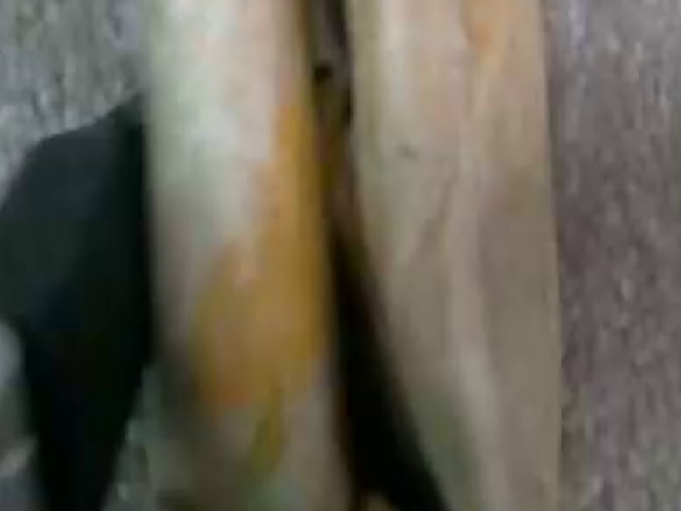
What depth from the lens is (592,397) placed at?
0.447 feet

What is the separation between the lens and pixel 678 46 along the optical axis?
0.140 m

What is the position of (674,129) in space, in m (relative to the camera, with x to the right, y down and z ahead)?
(0.056, -0.016, 0.139)

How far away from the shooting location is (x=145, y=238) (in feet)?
0.352

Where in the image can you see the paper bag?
(342, 13)

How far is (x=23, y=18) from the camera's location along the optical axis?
131mm

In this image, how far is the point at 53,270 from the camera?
8.8cm

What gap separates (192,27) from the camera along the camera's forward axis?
0.098m

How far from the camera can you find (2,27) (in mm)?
130

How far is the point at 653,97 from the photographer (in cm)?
13.9

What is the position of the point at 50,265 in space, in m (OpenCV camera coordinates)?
(-0.029, 0.000, 0.089)
